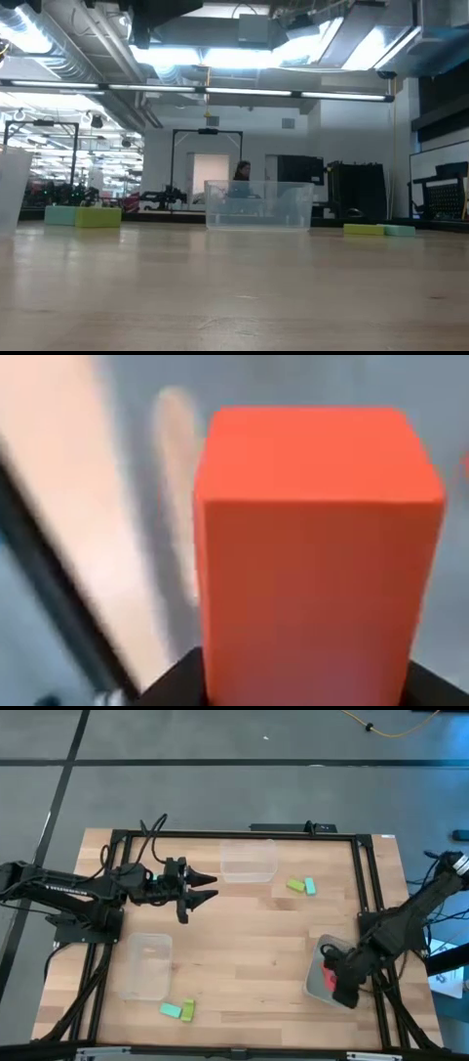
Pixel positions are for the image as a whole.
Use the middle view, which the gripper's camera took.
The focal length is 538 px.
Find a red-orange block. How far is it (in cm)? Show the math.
Pixel: (315, 562)
Endpoints: (201, 601), (421, 601)
Span in pixels = 421 - 201 = 220 px
Real span ≈ 3.0 cm
Distance from the camera = focal length * real span / span in pixels = 538 * 3.0 / 220 = 7.3 cm
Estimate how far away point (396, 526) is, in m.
0.066
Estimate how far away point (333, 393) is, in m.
0.171
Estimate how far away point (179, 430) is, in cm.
20.1
